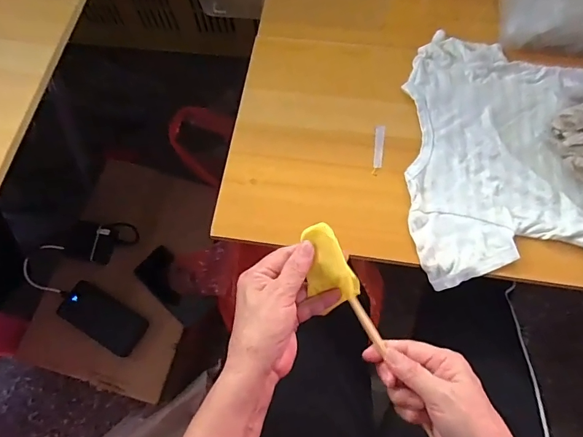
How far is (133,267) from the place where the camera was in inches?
31.16

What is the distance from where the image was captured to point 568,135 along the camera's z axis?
47.0 cm

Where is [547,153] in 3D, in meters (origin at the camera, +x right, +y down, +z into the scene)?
(0.307, -0.079, 0.492)

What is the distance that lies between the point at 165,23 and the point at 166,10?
38 mm

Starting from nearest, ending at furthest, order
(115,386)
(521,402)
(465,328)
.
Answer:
(521,402) < (465,328) < (115,386)

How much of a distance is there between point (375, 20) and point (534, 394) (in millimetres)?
526

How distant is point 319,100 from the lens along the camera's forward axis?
0.522 m

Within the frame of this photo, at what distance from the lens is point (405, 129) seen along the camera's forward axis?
1.674ft

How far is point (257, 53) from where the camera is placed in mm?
551

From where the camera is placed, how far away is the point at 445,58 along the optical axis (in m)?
0.539

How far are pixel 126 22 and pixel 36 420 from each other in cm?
98.6

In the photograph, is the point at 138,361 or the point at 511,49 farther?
the point at 138,361

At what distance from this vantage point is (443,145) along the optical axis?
1.634ft

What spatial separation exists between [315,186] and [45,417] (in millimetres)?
832

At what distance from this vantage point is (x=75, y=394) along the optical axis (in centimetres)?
88.8

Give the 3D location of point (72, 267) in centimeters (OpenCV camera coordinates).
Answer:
(-41.8, 9.3, 78.1)

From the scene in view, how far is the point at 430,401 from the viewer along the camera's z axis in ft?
1.106

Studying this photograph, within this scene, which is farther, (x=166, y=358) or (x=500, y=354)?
(x=166, y=358)

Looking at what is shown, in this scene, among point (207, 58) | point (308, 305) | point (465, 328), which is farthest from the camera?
point (207, 58)

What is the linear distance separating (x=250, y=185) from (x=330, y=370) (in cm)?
23.6

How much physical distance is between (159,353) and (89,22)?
2.833 ft

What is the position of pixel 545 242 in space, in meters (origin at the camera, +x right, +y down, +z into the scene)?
(0.279, 0.026, 0.450)

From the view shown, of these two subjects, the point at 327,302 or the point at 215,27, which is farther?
the point at 215,27
